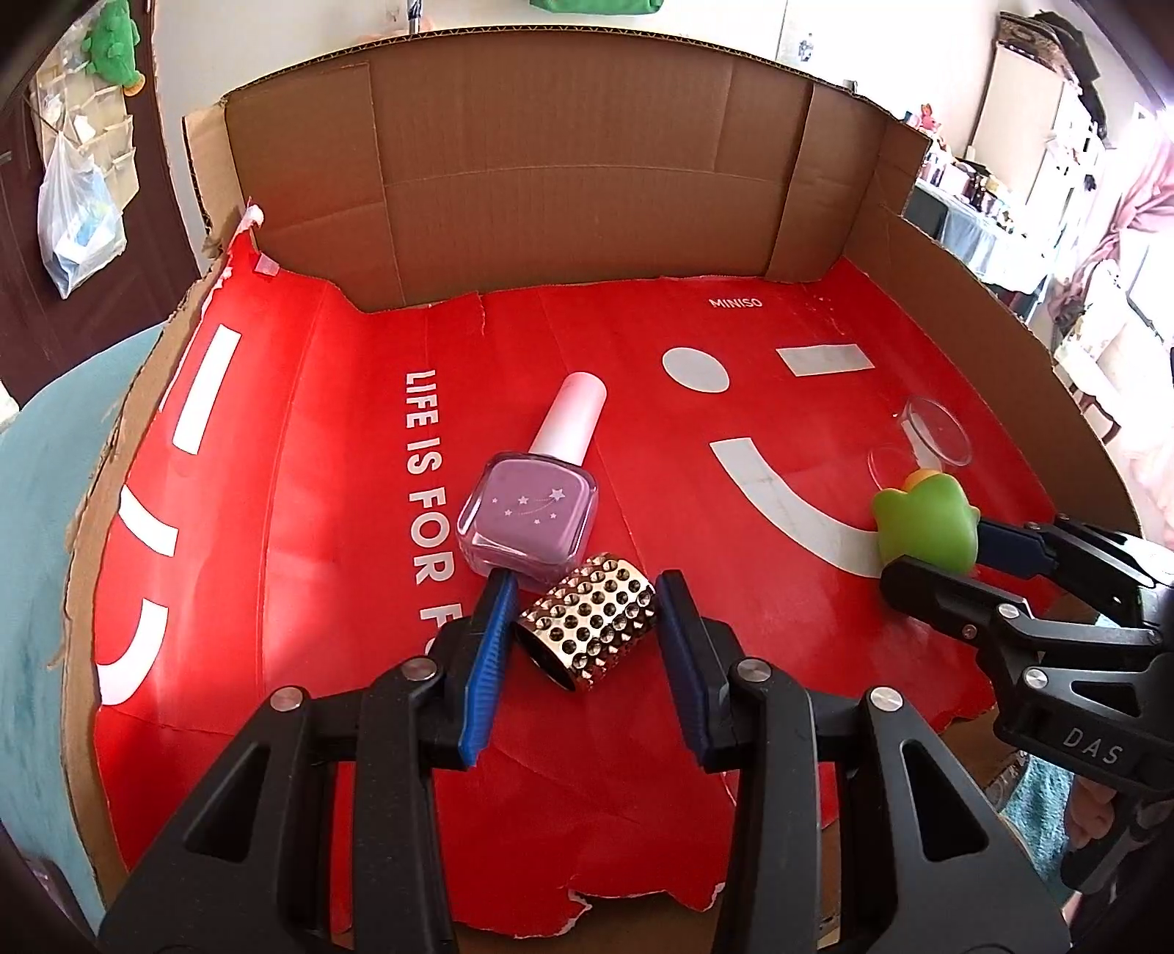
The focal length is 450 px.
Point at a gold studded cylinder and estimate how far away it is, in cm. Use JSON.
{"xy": [601, 607], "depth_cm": 10.2}
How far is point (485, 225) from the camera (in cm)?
19.1
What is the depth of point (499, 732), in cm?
10.3
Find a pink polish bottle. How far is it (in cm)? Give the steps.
Location: (527, 518)
Edge pixels: (491, 459), (597, 494)
Size in pixels = √((597 - 491)² + (494 - 459)²) = 112 px
True size ≈ 3.3 cm
Depth = focal length · true size / size in pixels = 450 · 3.3 / 112 = 13.3 cm
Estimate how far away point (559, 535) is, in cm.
11.9
